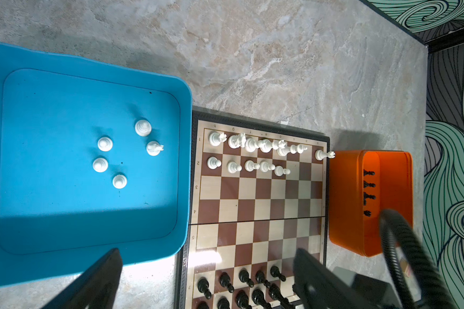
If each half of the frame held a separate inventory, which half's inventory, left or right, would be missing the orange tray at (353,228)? Left
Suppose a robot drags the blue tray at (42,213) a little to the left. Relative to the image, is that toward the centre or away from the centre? Away from the centre
